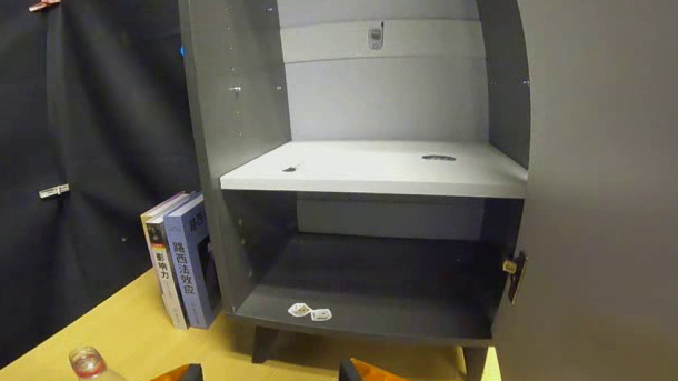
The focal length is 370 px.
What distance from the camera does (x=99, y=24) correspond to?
0.682m

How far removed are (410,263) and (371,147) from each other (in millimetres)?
215

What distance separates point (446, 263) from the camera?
54.7cm

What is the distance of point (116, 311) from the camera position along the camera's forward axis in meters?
0.549

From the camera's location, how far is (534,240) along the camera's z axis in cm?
29.5

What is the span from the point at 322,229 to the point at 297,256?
9.3cm

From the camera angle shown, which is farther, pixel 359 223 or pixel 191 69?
pixel 359 223

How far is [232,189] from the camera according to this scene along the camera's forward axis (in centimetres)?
41.7

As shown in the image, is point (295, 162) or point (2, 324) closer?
point (295, 162)

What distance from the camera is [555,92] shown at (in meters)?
0.241

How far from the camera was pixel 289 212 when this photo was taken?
2.036 ft

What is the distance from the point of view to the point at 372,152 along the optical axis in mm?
479

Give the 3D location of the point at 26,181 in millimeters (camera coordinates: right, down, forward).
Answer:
(-831, -42, 689)

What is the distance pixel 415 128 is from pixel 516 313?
37.9 centimetres

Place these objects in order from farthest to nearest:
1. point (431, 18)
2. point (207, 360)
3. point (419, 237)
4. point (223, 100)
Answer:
point (419, 237) → point (431, 18) → point (207, 360) → point (223, 100)

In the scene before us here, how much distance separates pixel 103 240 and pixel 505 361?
983 millimetres

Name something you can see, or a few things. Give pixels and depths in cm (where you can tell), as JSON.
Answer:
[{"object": "cabinet", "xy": [372, 166], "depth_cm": 40.6}, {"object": "bottle", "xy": [93, 376]}]

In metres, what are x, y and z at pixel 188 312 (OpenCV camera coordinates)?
(-0.240, 0.229, 0.514)
